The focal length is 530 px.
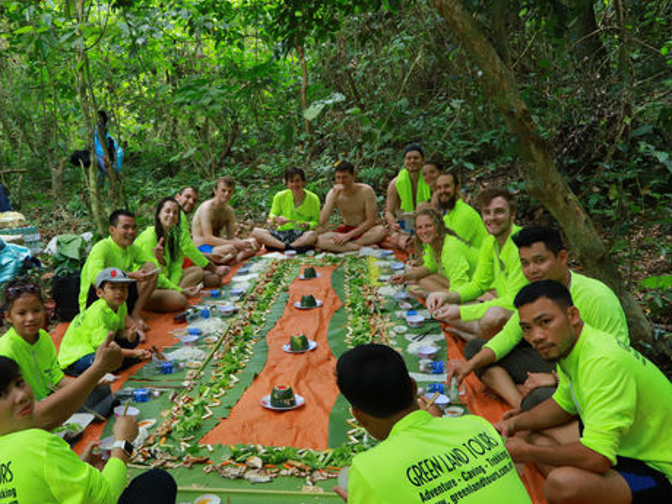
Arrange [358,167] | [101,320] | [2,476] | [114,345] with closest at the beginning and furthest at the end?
1. [2,476]
2. [114,345]
3. [101,320]
4. [358,167]

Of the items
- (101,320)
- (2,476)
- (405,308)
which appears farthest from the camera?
(405,308)

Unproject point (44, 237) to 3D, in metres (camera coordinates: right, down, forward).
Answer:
(-5.63, -0.28, 9.81)

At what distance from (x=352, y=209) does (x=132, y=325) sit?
377 centimetres

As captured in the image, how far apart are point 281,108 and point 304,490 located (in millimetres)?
11156

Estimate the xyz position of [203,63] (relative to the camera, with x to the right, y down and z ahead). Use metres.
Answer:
(-3.01, -4.28, 11.87)

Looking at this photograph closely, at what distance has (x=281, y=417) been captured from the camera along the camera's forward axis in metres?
3.40

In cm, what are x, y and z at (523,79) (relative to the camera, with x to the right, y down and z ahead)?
(299, -277, 893)

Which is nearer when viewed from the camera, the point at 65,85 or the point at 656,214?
the point at 656,214

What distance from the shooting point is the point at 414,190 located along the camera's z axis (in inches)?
288

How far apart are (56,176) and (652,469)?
38.5ft

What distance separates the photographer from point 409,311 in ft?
16.2

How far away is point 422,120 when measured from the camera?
8938 millimetres

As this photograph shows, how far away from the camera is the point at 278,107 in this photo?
1282 cm

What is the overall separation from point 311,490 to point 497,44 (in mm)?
3551

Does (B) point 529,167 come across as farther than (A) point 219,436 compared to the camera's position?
Yes

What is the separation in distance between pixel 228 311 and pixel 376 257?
2.34 meters

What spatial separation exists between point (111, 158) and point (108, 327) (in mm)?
3877

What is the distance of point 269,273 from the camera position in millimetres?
6353

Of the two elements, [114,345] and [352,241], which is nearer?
[114,345]

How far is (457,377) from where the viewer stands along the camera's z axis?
3520mm

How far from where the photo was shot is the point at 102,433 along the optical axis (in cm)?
323

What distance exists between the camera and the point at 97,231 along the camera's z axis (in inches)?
263
